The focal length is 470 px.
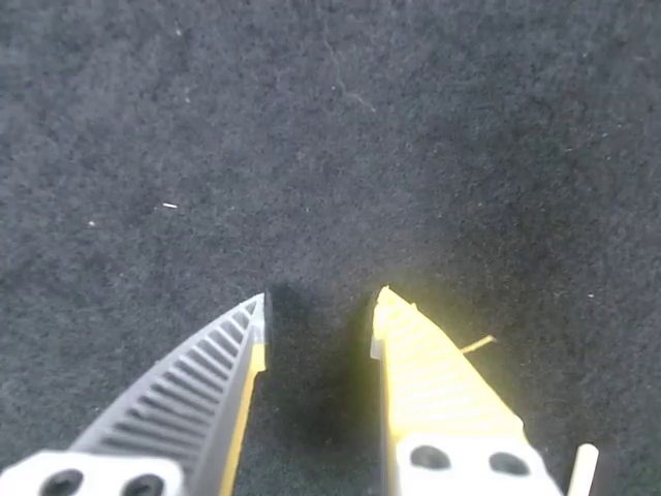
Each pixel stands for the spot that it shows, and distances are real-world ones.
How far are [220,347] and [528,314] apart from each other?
0.09 m

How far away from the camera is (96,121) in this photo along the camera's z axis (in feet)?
0.35

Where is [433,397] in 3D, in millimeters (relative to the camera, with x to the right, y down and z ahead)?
(21, 29, 88)

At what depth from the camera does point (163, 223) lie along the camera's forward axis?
11.6 centimetres

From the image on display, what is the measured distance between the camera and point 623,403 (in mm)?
147

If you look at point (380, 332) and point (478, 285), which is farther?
point (478, 285)

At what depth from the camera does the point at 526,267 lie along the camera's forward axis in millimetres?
131

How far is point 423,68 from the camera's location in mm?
114

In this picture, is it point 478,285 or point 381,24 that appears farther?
point 478,285

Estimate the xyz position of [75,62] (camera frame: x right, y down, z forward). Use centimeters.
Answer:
(-5.4, -4.0, 10.4)

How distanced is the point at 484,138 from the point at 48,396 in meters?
0.13

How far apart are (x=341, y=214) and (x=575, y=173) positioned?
0.06 metres

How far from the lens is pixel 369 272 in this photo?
4.94 inches

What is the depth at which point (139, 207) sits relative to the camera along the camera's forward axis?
0.11 meters

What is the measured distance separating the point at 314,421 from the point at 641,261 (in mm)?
105

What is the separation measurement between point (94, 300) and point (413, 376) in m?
0.08

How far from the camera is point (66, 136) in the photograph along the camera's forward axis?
10.8cm

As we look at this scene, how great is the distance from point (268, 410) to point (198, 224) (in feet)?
0.18

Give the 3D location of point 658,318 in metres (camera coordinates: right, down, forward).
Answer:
(0.102, 0.023, 0.141)

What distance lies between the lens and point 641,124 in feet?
0.41
